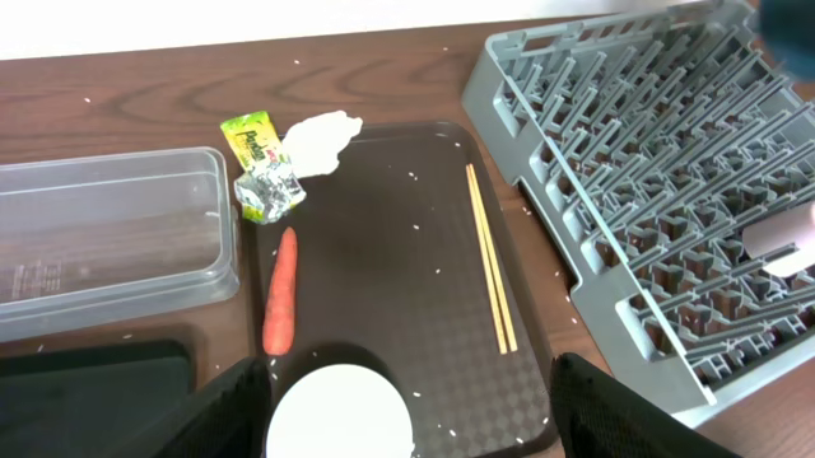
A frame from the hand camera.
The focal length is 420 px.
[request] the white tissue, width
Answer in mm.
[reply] 66 mm
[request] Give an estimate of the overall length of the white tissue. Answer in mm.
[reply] 96 mm
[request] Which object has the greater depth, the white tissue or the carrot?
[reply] the white tissue
